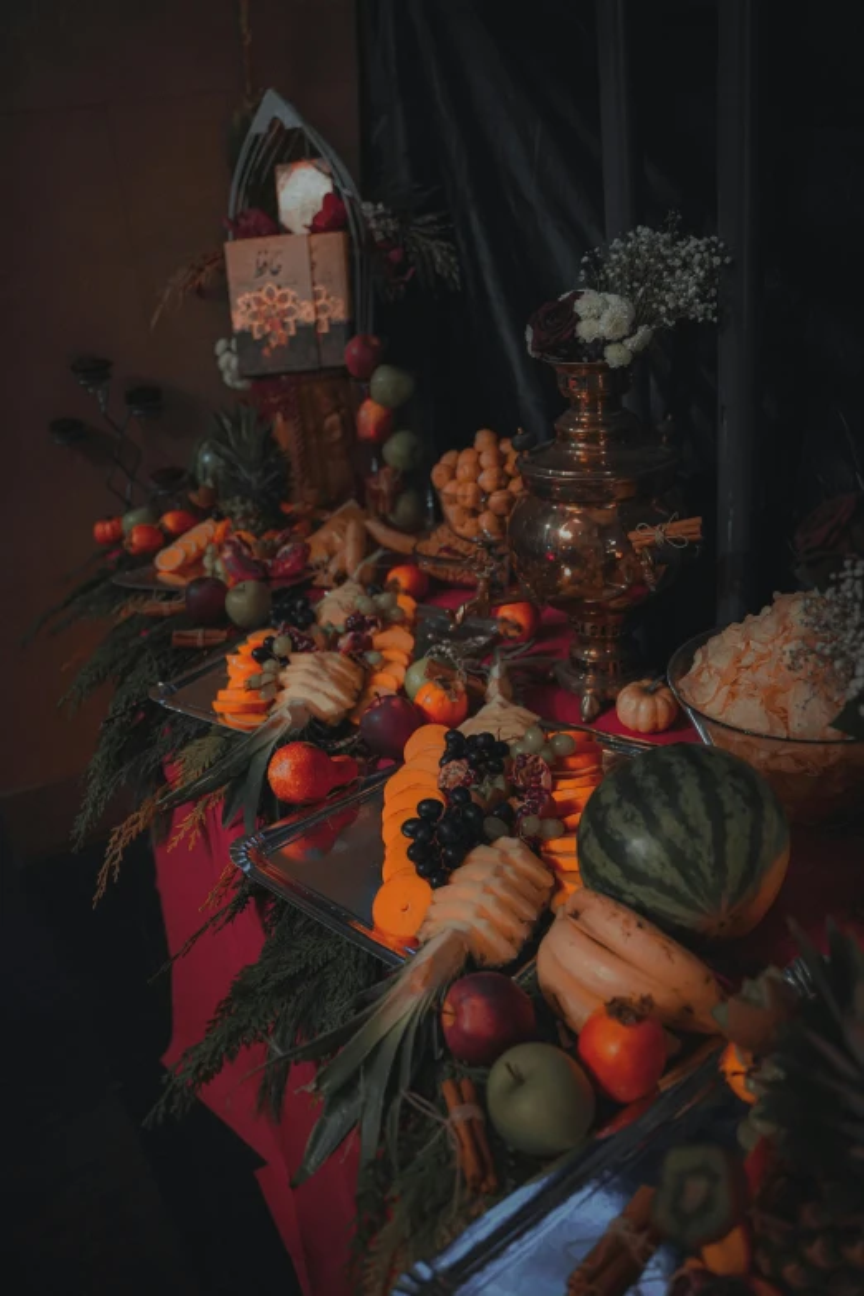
dist the white flower arrangement at (631,297) to the wooden box with floral pattern at (288,302)?
[A] 7.2 feet
[B] 1.7 feet
[C] 4.4 feet
[D] 2.7 feet
D
If you measured straight from the watermelon at (686,840) to the spot at pixel (364,351) with a ruler, what would you get?
[A] 2.3 feet
[B] 4.2 feet
[C] 1.3 feet
B
Compute the depth of the white flower arrangement at (631,297) in camera coordinates.
[A] 19.8 feet
[B] 5.5 feet
[C] 10.5 feet
[D] 37.3 feet
B
between the wooden box with floral pattern and the watermelon which is further from camera
[A] the watermelon
[B] the wooden box with floral pattern
B
Could you estimate how far the spot at pixel (32,950) is from the camera?
[A] 8.1 feet
[B] 16.0 feet
A
which of the spot at pixel (351,937) and the spot at pixel (338,48) does the camera see from farther away
[A] the spot at pixel (338,48)
[B] the spot at pixel (351,937)
A
Could you work out the distance between the spot at pixel (351,937) and the spot at pixel (32,950)?
[A] 4.1 feet
[B] 2.2 feet
[C] 1.2 feet
[D] 7.4 feet
A
